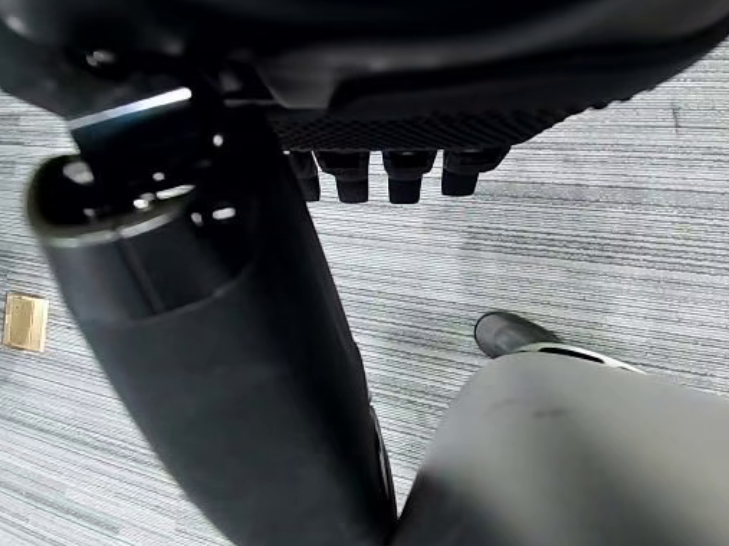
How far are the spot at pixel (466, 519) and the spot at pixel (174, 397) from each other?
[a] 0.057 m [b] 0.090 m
b
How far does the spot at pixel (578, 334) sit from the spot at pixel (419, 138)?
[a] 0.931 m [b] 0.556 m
b
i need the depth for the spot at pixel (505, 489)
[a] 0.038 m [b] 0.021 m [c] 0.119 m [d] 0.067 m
c
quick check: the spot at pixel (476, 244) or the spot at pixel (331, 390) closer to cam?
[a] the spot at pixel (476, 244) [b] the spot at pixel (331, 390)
b
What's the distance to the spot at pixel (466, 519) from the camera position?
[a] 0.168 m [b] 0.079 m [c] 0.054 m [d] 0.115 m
d
